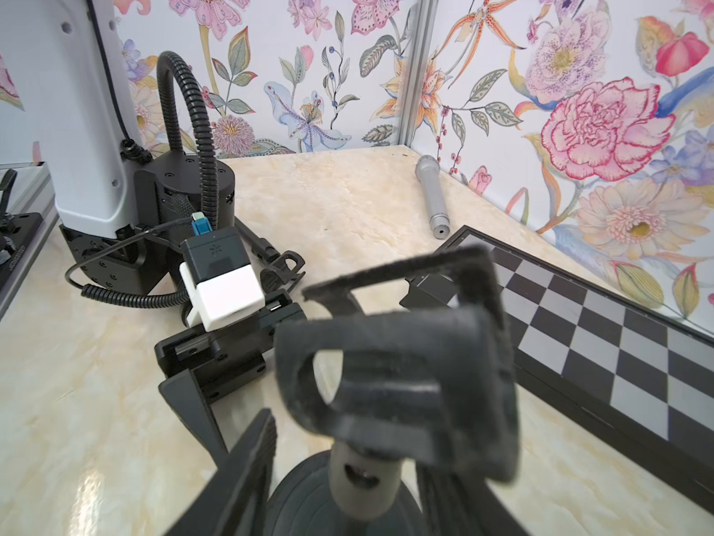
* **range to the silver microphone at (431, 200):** 19.6 in.
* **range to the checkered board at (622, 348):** 11.8 in.
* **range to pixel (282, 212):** 19.0 in.
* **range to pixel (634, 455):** 10.1 in.
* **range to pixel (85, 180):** 7.8 in.
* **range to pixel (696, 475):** 9.1 in.
